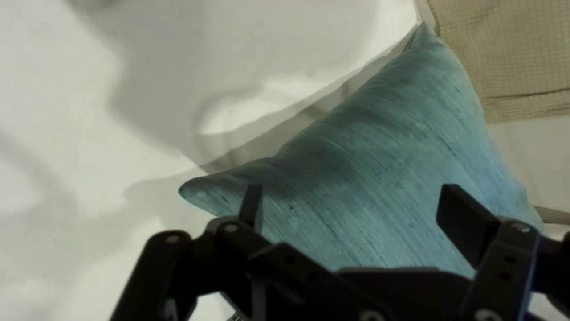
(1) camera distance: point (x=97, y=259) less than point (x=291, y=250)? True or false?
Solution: False.
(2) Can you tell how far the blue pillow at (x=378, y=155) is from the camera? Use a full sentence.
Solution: The camera is separated from the blue pillow at (x=378, y=155) by 26.5 cm.
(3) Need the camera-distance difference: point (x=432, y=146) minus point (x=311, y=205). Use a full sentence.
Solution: The difference in camera distance, point (x=432, y=146) minus point (x=311, y=205), is 5.4 cm.
